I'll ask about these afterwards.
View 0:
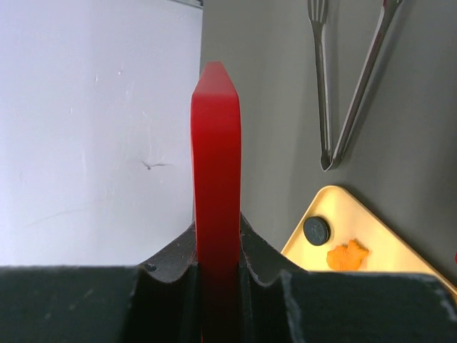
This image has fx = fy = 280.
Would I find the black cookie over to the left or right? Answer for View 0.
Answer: Right.
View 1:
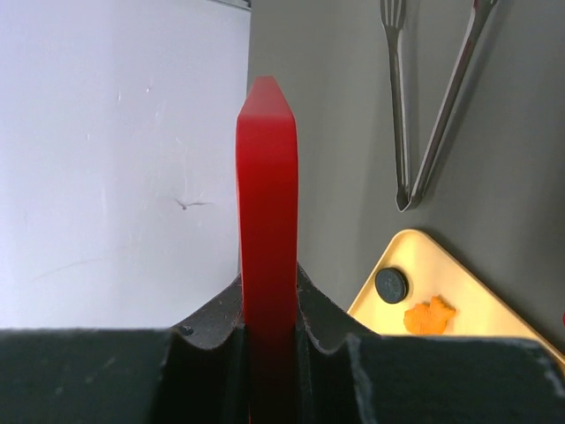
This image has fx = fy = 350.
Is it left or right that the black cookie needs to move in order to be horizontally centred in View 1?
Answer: Left.
